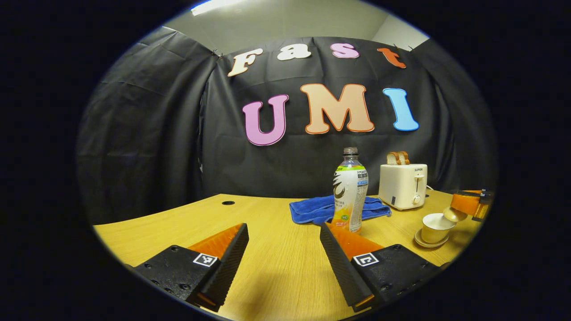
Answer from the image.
Point to a white toaster, then give the depth in cm. Don't guess: give 'absent' if it isn't shown.
(403, 185), 30.9 centimetres
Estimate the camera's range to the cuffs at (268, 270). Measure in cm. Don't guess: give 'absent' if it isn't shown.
absent
Is there a wooden table in view? Reply YES or NO.
YES
Is there a blue cloth in this image? Reply YES or NO.
YES
